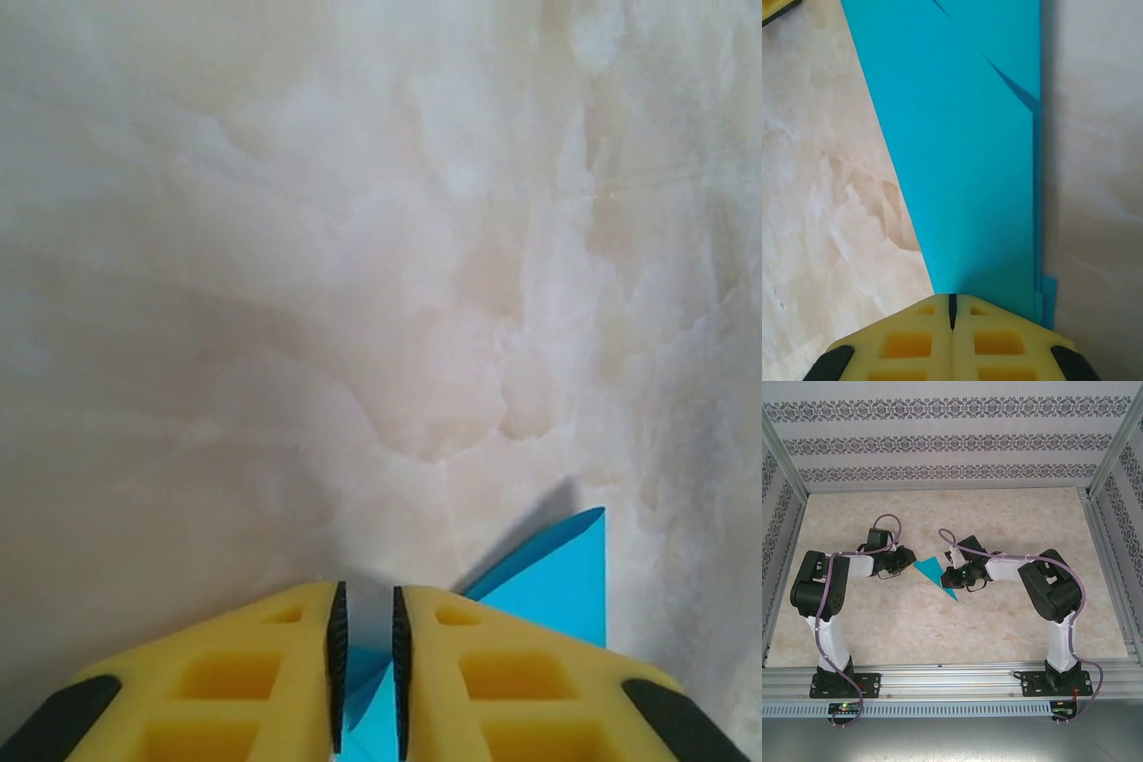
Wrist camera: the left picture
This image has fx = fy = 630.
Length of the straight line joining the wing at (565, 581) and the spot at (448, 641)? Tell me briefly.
Close to 7.7 cm.

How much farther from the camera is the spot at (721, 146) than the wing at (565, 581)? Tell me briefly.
The spot at (721, 146) sits 5.9 cm further back.

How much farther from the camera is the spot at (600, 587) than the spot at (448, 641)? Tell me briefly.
Just about 7.9 cm.

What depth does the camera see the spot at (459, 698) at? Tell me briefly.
Estimated at 6.1 cm.

